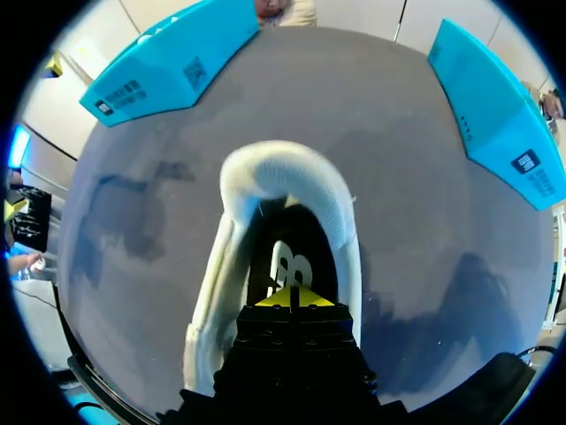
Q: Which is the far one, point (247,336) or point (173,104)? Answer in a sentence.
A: It would be point (173,104).
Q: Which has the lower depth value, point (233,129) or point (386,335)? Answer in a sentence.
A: Point (386,335) is nearer the lens.
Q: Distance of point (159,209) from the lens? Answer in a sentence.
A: I'd say 0.180 meters.
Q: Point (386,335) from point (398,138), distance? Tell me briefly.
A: Just about 0.212 meters.
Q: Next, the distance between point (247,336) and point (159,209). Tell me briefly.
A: Close to 0.192 meters.
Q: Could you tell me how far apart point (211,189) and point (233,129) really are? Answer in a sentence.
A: It comes to 0.078 meters.
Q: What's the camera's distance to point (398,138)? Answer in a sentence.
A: I'd estimate 0.180 meters.
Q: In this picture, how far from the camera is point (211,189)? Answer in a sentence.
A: That's 0.180 meters.
